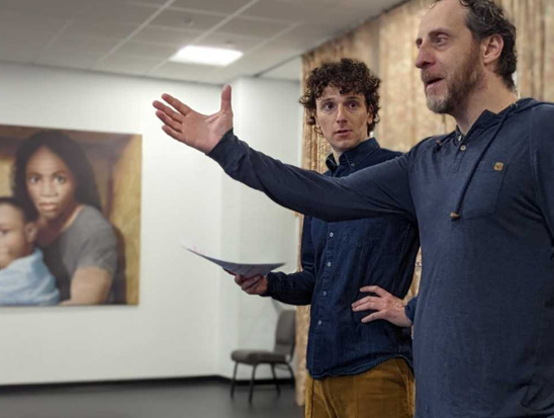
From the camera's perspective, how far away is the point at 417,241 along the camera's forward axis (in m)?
2.30

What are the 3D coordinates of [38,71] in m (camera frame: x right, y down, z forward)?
(-2.51, -1.45, 9.32)

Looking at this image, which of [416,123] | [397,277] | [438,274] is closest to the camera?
[438,274]

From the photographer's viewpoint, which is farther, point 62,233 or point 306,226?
point 62,233

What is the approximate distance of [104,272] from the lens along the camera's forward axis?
9400mm

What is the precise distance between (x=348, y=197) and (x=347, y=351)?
1.81ft

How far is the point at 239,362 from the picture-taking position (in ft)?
29.7

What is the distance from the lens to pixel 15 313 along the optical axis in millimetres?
9025

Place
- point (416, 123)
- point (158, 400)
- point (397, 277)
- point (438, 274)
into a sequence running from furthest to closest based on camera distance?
point (158, 400) → point (416, 123) → point (397, 277) → point (438, 274)

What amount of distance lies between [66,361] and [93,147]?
2294 mm

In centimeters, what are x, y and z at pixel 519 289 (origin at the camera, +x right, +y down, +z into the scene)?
(42, 14, 153)

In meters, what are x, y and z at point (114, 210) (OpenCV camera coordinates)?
(-1.75, 0.01, 9.50)

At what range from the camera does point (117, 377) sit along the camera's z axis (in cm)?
945

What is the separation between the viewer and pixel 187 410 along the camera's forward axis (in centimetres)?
784

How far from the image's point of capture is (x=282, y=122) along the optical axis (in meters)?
8.99

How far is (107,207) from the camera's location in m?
9.47

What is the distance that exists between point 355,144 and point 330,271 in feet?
1.15

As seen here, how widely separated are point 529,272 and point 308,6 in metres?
5.83

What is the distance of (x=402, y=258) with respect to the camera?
2.27m

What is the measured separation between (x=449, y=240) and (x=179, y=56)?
739cm

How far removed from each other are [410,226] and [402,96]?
5.10 meters

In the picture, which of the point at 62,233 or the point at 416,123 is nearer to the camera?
the point at 416,123

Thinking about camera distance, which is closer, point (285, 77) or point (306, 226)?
point (306, 226)
